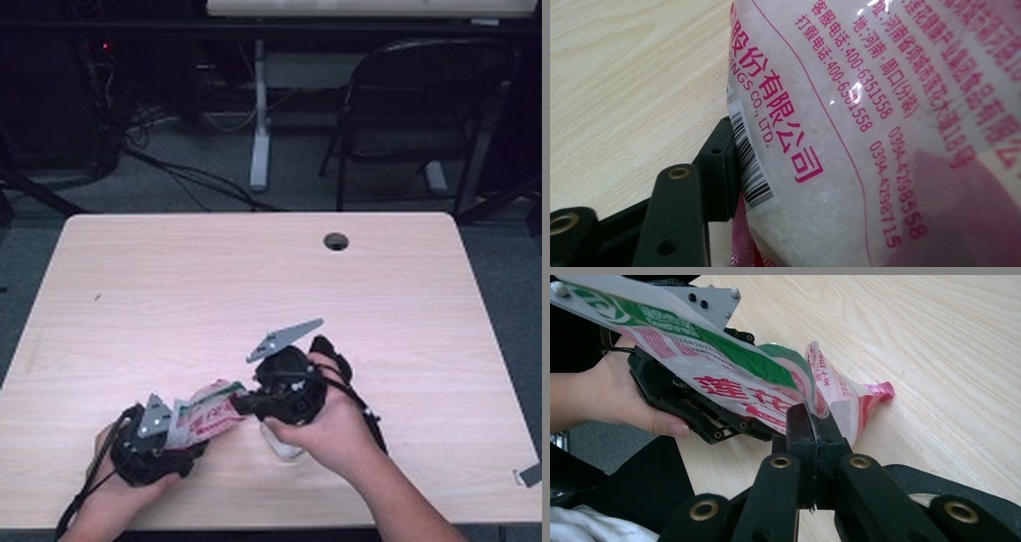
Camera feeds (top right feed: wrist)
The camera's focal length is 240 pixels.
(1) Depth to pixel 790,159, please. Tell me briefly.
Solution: From the viewpoint of this photo, pixel 790,159 is 2.6in away.
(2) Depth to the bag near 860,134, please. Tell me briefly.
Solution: From the viewpoint of this photo, the bag near 860,134 is 2.2in away.
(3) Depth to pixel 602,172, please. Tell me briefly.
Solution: From the viewpoint of this photo, pixel 602,172 is 4.2in away.
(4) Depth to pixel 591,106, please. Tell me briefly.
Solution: From the viewpoint of this photo, pixel 591,106 is 4.8in away.
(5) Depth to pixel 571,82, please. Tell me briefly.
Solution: From the viewpoint of this photo, pixel 571,82 is 5.0in away.
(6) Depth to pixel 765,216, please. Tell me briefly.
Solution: From the viewpoint of this photo, pixel 765,216 is 2.7in away.
